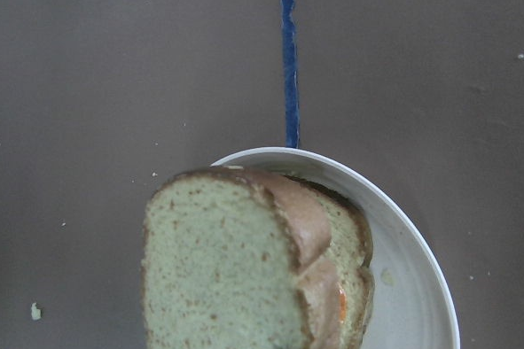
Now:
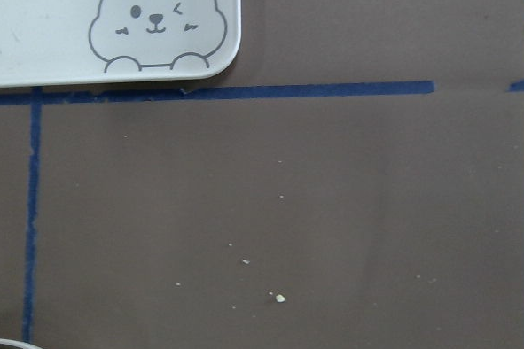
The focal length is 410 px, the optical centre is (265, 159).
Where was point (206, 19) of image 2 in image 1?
out of view
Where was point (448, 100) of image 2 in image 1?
out of view
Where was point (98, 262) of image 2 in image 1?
[380, 52]
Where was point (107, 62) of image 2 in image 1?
out of view
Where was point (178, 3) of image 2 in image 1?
out of view
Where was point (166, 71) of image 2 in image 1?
out of view
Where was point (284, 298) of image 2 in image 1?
out of view
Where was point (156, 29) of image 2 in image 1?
out of view
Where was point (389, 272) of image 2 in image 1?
out of view
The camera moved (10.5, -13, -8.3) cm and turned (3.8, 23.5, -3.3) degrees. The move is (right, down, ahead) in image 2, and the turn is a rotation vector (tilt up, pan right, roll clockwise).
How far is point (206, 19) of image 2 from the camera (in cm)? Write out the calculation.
Same point in image 1: out of view, so can't triangulate
Depth ≈ 33.5 cm
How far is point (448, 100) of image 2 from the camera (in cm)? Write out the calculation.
Same point in image 1: out of view, so can't triangulate
Depth ≈ 31.3 cm
